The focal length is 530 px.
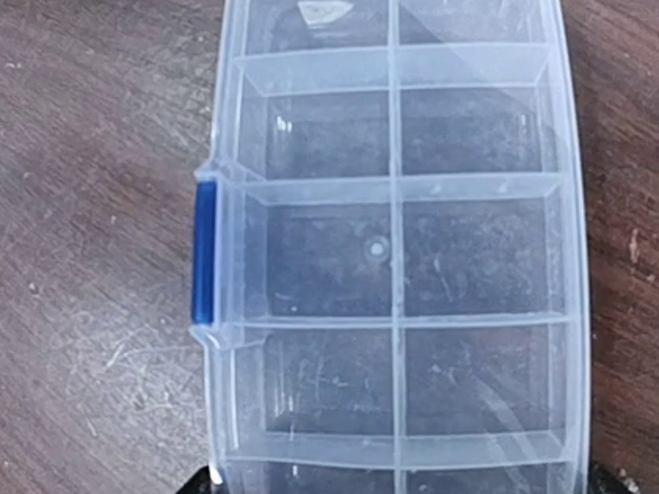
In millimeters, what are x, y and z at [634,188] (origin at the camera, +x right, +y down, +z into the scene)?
(65, -12, 100)

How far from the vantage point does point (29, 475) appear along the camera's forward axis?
12.5 centimetres

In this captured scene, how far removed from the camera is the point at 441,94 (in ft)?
0.35

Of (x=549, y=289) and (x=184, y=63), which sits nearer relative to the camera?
(x=549, y=289)

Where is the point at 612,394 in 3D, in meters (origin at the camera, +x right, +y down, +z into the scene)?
(0.058, 0.032, 0.097)

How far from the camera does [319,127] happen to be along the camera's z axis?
0.364 feet

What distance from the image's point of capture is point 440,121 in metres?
0.11

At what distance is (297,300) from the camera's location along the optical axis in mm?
110

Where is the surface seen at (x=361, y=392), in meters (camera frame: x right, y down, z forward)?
(0.006, 0.030, 0.105)

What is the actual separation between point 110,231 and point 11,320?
0.140ft

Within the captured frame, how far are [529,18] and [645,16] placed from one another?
3.2 centimetres

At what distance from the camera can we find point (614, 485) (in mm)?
73

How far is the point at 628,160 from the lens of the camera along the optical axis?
100 millimetres

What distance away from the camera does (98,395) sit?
0.12 meters

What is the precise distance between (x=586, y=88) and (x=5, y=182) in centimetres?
15.5

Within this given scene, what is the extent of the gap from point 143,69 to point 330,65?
5.2 centimetres

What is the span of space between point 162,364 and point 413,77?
0.09 m

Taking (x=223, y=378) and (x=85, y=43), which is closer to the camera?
(x=223, y=378)

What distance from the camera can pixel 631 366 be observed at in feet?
0.32

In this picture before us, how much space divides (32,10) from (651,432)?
0.672 feet

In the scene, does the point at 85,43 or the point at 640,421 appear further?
the point at 85,43
